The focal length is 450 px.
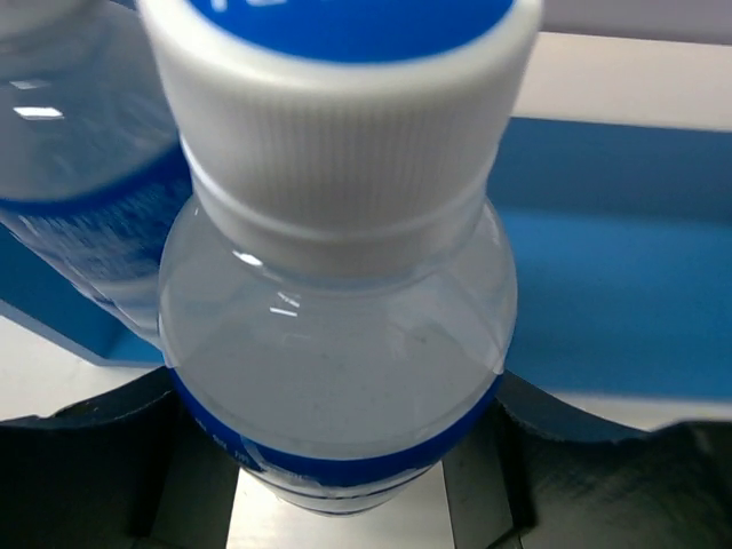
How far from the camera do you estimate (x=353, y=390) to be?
0.074m

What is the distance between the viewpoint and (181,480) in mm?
85

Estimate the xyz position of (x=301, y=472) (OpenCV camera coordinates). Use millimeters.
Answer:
(-11, 35, 81)

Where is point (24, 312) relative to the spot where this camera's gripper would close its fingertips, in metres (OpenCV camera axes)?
(-0.131, -0.003, 0.029)

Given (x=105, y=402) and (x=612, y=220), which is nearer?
(x=105, y=402)

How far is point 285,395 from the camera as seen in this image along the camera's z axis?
74mm

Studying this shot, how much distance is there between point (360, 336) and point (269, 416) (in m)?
0.021

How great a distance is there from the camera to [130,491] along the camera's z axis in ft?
0.220

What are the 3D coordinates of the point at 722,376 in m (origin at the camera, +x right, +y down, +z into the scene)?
(0.197, 0.055, 0.244)

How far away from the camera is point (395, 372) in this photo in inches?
2.93

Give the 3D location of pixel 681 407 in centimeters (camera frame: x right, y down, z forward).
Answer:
(17.6, 7.2, 24.5)

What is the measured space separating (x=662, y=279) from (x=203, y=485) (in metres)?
0.281

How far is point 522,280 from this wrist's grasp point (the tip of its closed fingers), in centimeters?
15.6

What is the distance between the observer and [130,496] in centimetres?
6.7

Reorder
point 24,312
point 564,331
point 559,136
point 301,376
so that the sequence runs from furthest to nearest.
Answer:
point 559,136 > point 564,331 > point 24,312 > point 301,376

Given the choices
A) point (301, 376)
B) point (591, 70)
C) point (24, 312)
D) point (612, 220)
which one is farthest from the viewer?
point (591, 70)

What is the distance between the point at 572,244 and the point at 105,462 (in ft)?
0.916

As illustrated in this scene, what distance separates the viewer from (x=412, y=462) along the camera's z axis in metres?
0.083

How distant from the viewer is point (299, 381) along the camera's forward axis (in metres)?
0.073

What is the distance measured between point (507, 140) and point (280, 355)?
29.1 centimetres

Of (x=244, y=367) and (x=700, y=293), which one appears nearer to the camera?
(x=244, y=367)

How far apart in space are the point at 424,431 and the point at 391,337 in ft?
0.065

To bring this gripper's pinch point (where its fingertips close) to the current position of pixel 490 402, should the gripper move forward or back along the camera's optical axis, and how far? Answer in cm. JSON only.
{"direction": "back", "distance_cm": 6.3}

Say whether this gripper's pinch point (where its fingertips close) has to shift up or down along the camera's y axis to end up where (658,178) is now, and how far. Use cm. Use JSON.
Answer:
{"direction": "up", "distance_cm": 8.5}

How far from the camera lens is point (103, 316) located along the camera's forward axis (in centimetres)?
23.2

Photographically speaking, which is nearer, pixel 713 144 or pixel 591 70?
pixel 713 144

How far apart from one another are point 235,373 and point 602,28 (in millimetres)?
439
